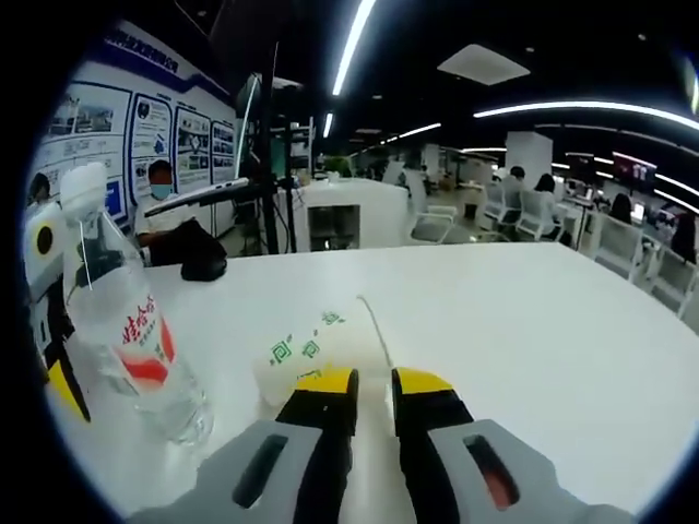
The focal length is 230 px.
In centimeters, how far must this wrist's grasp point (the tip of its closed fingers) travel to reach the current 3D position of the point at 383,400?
4.8

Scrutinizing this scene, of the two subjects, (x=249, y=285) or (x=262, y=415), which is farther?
(x=249, y=285)

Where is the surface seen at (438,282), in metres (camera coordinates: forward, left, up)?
(0.330, -0.101, -0.022)

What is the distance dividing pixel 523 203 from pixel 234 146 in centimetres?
464.8

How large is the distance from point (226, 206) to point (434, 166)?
4.270 m

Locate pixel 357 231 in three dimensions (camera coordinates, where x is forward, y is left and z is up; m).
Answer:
(1.960, 0.101, 0.302)

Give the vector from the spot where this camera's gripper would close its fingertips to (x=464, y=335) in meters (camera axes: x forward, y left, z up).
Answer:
(0.092, -0.087, -0.015)

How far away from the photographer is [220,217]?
291.1cm

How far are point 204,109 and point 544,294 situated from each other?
12.158 feet

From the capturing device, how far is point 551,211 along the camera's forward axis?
7.727 ft

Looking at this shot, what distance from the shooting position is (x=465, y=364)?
0.599ft

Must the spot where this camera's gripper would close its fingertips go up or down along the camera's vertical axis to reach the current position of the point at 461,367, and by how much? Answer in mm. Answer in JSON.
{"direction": "down", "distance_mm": 32}

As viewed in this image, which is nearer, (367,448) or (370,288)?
(367,448)

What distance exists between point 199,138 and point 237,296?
10.316 feet

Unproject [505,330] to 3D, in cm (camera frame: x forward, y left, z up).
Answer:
(22.1, -15.1, -7.0)

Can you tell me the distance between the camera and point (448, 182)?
4.575 meters

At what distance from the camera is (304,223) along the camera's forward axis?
1.776 m

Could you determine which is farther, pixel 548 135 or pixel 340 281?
pixel 548 135

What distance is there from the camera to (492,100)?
3.160 meters

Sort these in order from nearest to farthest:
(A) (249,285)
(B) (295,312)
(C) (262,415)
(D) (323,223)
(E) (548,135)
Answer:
(C) (262,415), (B) (295,312), (A) (249,285), (D) (323,223), (E) (548,135)

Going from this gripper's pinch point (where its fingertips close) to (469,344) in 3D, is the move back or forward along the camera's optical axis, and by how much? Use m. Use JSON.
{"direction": "forward", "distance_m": 0.079}

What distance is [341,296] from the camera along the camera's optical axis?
29.3 centimetres

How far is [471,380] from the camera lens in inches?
6.46

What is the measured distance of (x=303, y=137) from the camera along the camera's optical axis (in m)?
3.736

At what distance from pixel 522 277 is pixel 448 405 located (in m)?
0.359

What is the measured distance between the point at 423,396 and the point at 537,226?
3252 mm

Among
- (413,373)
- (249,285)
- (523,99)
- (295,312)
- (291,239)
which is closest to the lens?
(413,373)
